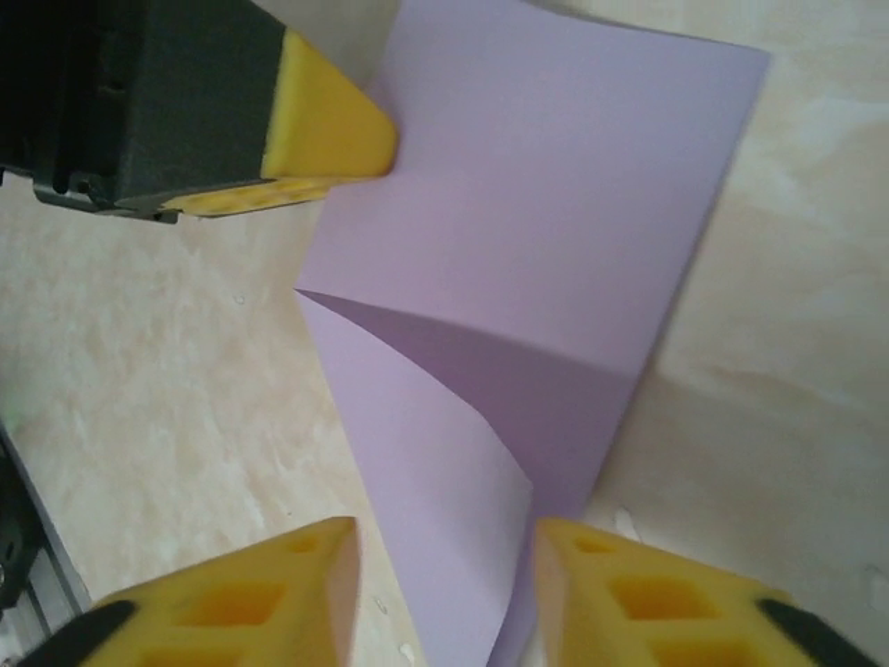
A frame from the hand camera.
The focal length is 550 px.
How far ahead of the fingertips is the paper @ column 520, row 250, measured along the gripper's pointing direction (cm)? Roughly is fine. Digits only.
9

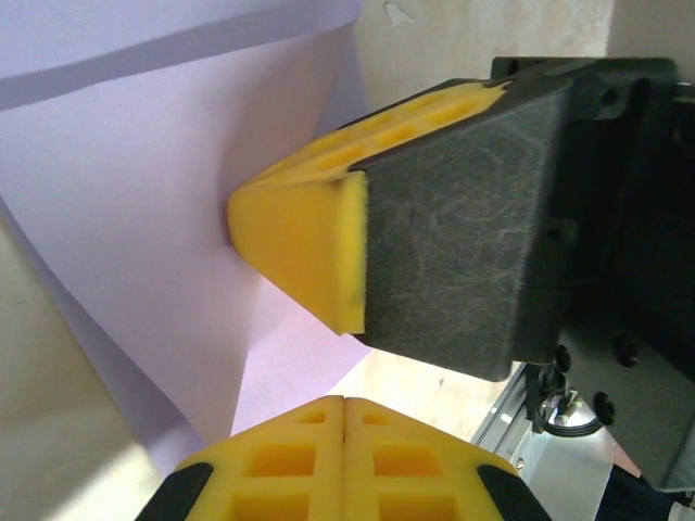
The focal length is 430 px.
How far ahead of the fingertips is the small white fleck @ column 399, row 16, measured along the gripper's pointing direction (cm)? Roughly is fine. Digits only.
9

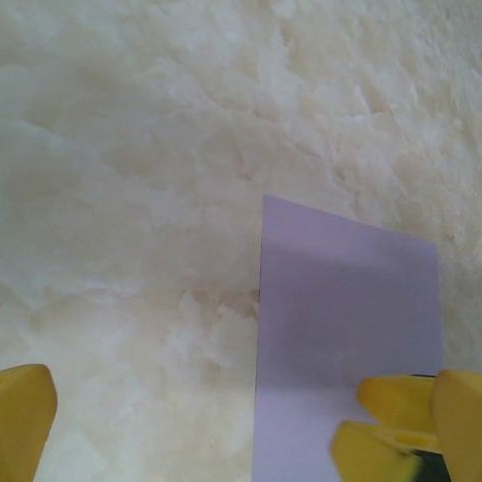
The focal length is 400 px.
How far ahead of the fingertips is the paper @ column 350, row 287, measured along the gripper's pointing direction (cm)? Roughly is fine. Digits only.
16

